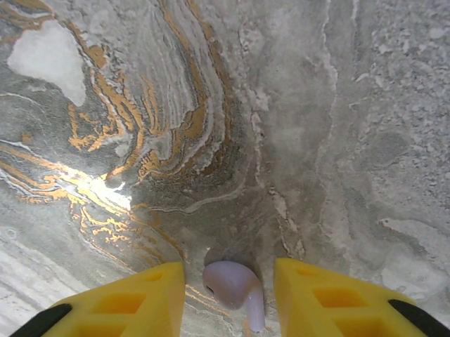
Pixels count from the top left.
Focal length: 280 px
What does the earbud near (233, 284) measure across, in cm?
1.4
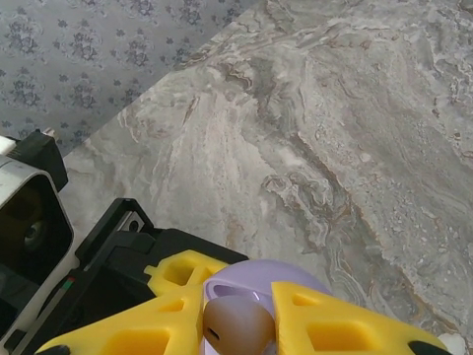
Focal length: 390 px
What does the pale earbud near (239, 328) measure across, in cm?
1.6
